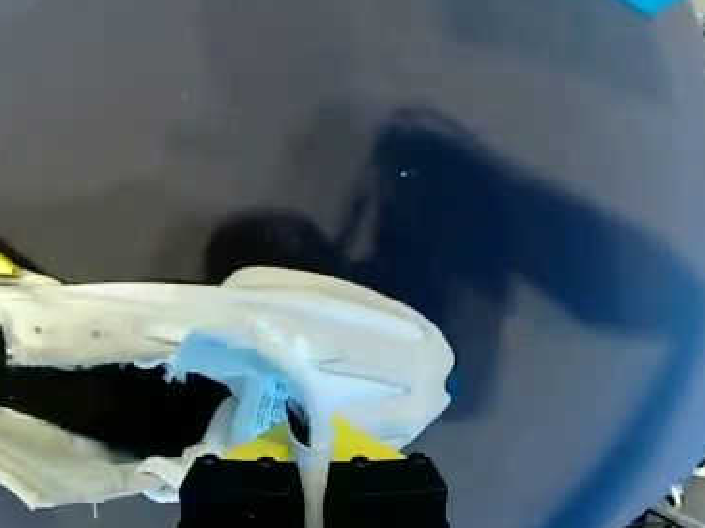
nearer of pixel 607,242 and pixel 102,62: pixel 102,62
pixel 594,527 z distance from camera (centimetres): 31.3
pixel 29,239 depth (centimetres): 17.3
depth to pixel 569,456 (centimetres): 28.9
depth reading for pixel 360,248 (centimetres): 23.1
